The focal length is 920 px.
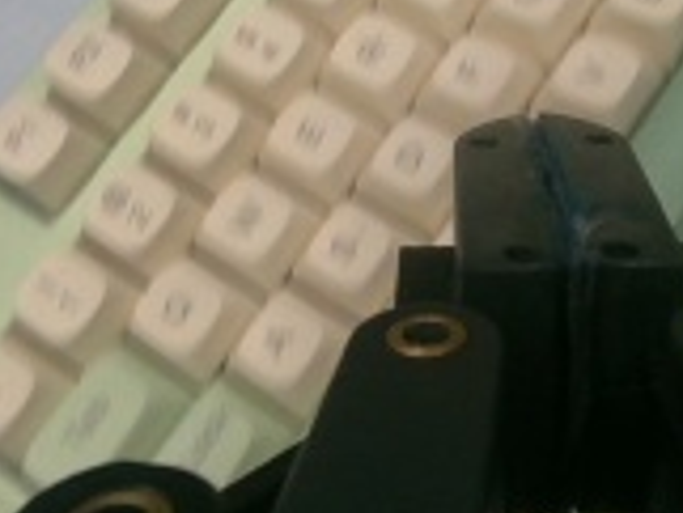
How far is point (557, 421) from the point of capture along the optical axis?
0.286 ft

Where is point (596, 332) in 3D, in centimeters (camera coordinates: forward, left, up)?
(8.4, -2.4, -0.7)

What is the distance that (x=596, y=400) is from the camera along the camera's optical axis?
0.085 m

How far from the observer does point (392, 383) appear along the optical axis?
0.238 ft

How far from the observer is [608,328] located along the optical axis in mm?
83

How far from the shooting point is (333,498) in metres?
0.061

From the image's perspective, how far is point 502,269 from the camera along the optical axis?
0.086m

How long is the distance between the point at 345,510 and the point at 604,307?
1.39 inches

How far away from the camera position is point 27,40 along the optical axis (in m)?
0.275

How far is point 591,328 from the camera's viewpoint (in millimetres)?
84

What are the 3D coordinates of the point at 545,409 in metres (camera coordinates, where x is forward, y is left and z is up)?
(0.087, -0.020, -0.015)
